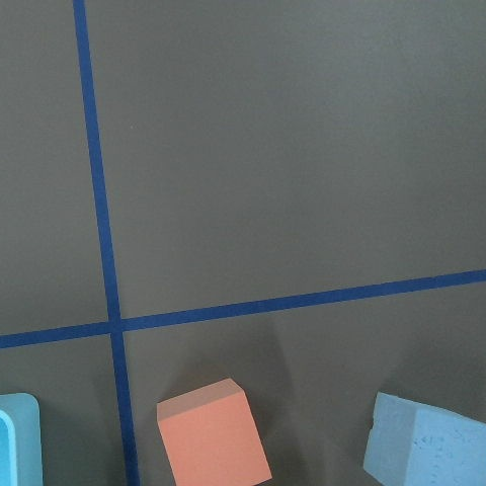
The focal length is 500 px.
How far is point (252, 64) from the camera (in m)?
0.424
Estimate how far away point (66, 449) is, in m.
0.372
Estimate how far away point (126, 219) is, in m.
0.399
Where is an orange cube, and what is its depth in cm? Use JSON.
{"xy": [207, 425], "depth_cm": 32.3}
